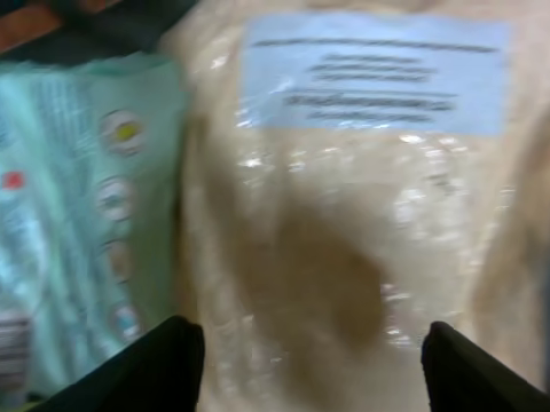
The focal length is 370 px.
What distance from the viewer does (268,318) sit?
0.13m

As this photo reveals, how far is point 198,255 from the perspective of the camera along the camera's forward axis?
13.0 centimetres

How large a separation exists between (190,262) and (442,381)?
8.7cm

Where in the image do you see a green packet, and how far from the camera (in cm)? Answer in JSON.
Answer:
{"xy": [55, 218], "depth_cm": 12.4}

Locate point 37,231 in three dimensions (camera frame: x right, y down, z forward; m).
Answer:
(-0.076, 0.008, 0.126)

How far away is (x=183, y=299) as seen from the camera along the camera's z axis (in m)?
0.13

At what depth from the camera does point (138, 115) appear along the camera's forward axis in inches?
4.78

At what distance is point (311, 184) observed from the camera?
4.65 inches

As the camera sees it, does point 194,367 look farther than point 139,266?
No

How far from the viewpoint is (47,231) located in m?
0.12

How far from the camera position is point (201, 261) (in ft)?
0.43

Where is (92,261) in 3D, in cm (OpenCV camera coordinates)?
(-5.9, 1.8, 12.5)

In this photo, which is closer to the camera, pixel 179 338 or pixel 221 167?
pixel 179 338

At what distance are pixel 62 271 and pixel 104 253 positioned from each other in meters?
0.02

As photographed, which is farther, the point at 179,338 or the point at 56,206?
the point at 56,206

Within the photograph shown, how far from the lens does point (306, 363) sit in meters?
0.13

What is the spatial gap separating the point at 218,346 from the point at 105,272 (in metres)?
0.04

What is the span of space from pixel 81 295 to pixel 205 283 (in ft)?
0.13
